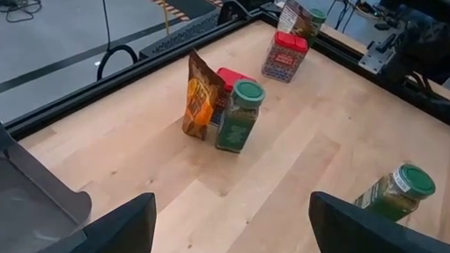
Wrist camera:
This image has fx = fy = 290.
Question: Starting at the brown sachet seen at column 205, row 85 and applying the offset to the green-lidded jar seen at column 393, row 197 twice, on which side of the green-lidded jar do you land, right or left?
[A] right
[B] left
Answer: [A] right

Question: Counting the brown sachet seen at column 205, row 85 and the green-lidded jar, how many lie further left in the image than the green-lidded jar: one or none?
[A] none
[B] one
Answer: [B] one

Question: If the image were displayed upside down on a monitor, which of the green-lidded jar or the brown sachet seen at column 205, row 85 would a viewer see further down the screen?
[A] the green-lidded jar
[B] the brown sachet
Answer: [B] the brown sachet

